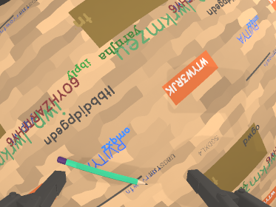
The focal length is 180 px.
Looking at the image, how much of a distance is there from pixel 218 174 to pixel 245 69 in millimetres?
134

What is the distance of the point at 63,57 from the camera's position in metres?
0.175

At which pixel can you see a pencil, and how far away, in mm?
[99,171], 176 mm

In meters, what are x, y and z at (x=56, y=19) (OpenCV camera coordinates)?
(-0.088, -0.094, 0.173)

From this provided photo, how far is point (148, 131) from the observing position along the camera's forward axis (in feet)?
0.617

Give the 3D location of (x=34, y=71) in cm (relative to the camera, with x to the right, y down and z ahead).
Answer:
(-10.9, -3.6, 17.1)

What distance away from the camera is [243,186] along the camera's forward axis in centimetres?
20.8

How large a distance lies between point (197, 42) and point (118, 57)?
91 mm

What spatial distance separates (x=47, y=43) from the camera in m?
0.173

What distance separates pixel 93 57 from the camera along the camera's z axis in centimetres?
18.0

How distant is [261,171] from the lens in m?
0.211

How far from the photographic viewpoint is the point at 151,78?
188 mm

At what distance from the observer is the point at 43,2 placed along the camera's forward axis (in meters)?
0.171
